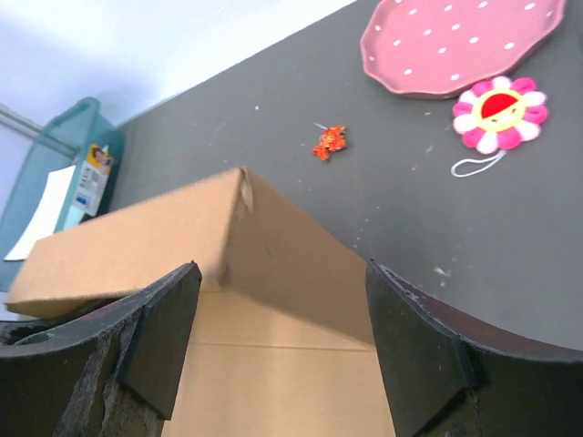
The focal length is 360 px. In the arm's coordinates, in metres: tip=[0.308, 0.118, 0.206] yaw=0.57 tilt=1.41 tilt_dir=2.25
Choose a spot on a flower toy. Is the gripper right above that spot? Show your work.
Flower toy: pixel (498, 114)
Going straight down, the gripper lands at: (413, 341)
Error right in the picture ≈ 0.108 m
Error up in the picture ≈ 0.173 m
Picture right, in the arm's axes = (cos(yaw), sin(yaw)) = (cos(0.57), sin(0.57)) = (0.842, 0.540)
Picture up, in the arm's axes = (-sin(yaw), cos(yaw)) = (-0.540, 0.842)
Move = error right × picture right + error up × picture up = 0.108 × (0.842, 0.540) + 0.173 × (-0.540, 0.842) = (-0.002, 0.204) m
Target = tip + move = (0.308, 0.118) + (-0.002, 0.204) = (0.306, 0.322) m
Distance to move = √((-0.002)² + 0.204²) = 0.204 m
Lined up (within 0.02 m)? 0.204 ≥ 0.02, so no
